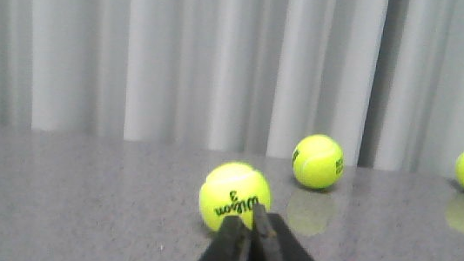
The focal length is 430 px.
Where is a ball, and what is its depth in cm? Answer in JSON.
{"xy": [317, 157], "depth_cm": 51.9}
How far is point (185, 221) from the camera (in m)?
0.417
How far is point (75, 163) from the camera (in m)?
0.538
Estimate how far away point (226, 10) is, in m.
0.609
